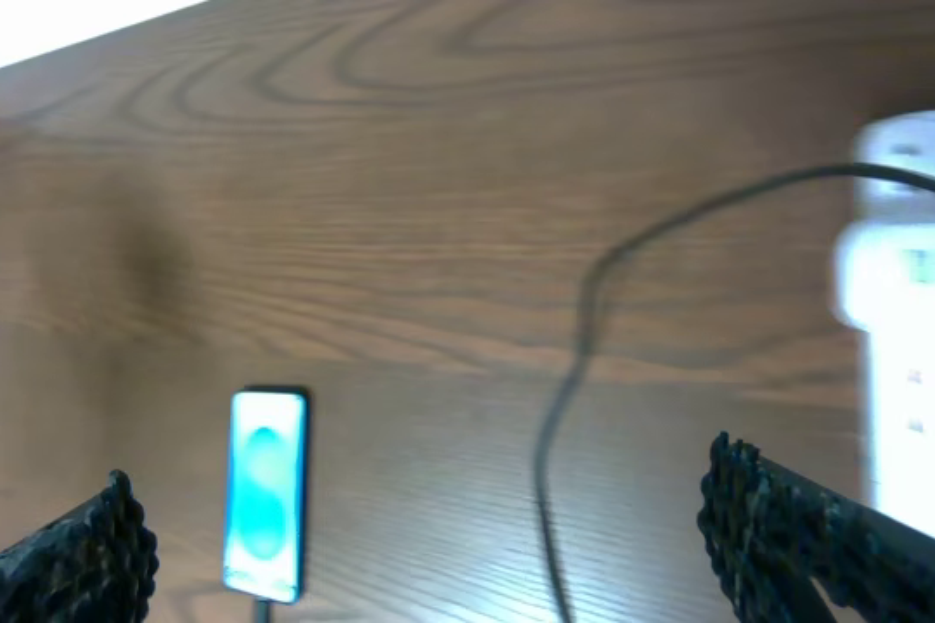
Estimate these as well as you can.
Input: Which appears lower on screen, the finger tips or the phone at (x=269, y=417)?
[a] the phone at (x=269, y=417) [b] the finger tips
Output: b
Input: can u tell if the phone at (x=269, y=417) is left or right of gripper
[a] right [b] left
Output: b
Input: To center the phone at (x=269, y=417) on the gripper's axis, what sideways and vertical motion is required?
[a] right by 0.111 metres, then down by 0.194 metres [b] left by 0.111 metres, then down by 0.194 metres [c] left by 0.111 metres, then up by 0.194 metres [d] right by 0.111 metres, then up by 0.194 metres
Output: b
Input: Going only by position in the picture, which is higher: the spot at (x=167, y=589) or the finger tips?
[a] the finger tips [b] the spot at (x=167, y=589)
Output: a
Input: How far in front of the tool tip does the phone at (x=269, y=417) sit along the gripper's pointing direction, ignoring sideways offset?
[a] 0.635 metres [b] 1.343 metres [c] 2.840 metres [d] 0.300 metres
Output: d
